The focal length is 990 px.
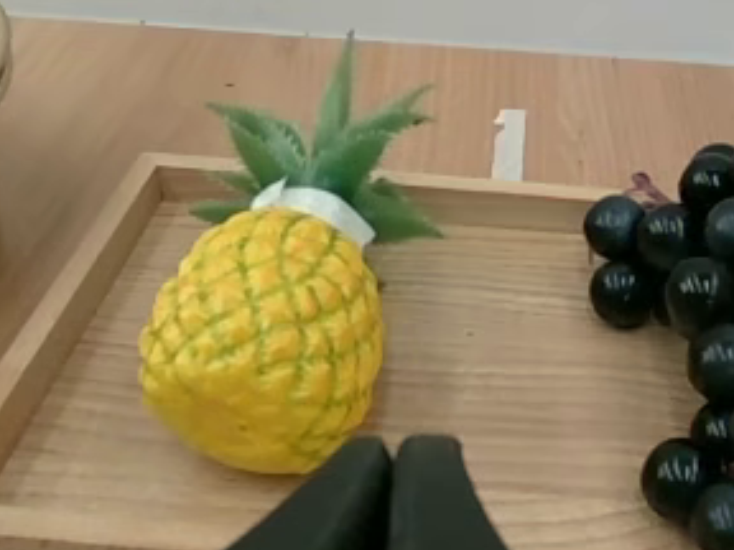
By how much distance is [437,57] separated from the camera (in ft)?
1.556

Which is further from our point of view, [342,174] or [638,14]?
[638,14]

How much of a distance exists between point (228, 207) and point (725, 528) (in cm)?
16.5

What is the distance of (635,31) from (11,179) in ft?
0.930

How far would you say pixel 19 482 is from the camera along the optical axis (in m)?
0.272

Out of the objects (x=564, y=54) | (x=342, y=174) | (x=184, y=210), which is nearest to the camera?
(x=342, y=174)

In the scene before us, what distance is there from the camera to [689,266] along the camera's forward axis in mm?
264

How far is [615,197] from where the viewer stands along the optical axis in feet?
1.010

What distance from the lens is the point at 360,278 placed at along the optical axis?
26.1 centimetres

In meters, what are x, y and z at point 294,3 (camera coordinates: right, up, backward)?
(-0.035, 0.133, -0.484)

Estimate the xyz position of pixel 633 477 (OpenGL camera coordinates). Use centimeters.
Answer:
(7.2, -5.5, -26.2)

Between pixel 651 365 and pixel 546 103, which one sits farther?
pixel 546 103

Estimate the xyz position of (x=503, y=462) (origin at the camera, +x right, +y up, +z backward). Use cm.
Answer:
(3.7, -5.1, -26.9)

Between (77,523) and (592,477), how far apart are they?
0.420 ft

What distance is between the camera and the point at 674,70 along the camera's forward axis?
45.8 cm

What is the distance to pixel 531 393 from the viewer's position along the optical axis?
288 mm

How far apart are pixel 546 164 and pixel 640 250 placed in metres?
0.112

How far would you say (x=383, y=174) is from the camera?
0.354m

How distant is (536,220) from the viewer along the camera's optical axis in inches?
13.55

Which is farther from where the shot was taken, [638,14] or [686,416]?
[638,14]

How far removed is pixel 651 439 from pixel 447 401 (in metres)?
0.059

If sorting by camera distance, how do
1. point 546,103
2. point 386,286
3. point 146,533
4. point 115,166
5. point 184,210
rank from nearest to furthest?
1. point 146,533
2. point 386,286
3. point 184,210
4. point 115,166
5. point 546,103

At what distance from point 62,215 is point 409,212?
14.9cm
